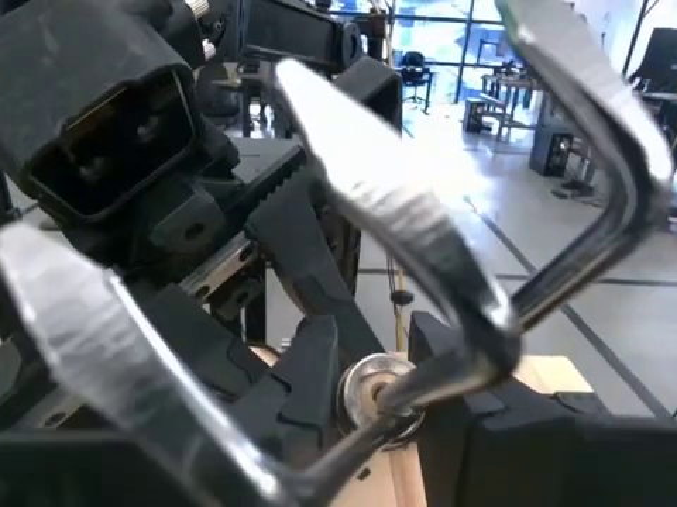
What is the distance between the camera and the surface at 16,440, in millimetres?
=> About 33mm.
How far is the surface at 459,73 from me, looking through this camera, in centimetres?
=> About 496.8cm.
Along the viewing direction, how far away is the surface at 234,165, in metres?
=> About 0.157m.
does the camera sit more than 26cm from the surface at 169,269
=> No.
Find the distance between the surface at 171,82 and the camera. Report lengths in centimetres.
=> About 11.5cm.
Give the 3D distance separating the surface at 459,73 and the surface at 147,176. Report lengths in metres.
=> About 5.370m.
